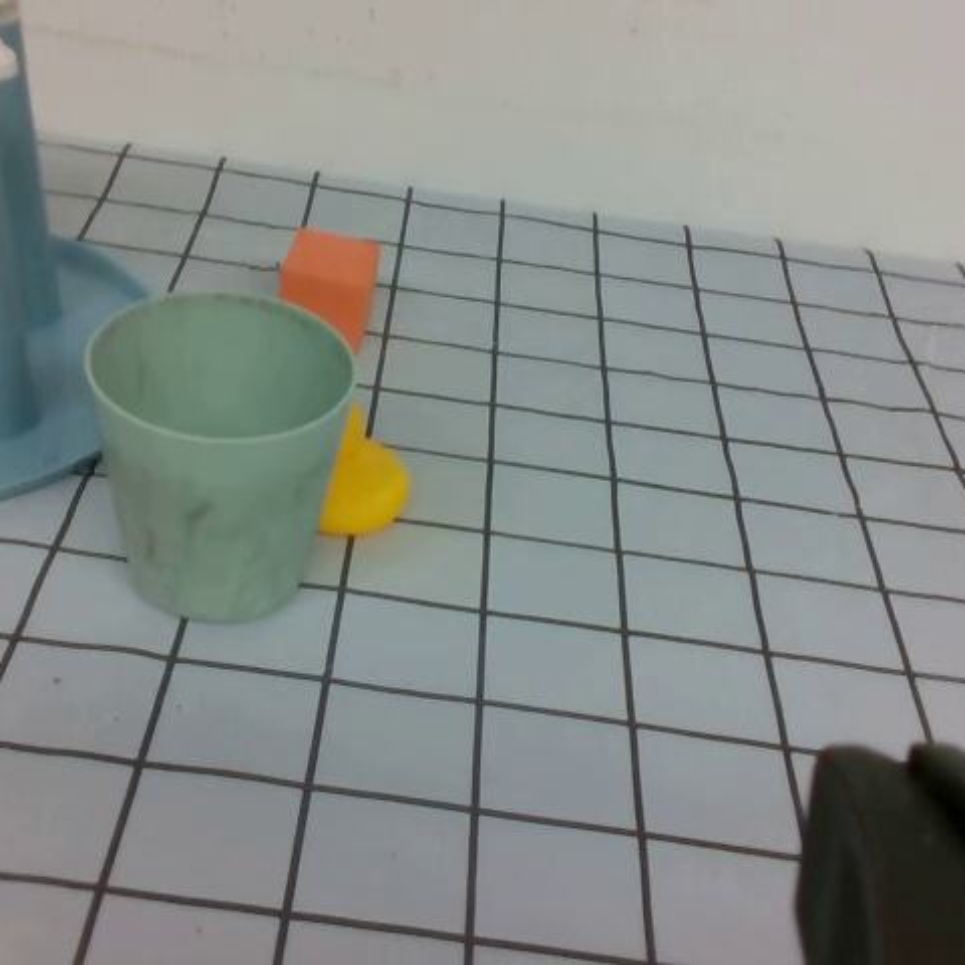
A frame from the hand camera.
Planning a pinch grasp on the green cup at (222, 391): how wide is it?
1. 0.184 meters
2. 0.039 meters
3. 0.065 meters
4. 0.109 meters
3
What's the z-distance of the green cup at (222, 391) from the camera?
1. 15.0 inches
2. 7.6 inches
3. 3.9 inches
1
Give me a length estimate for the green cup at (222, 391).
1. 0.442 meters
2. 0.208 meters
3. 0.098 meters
3
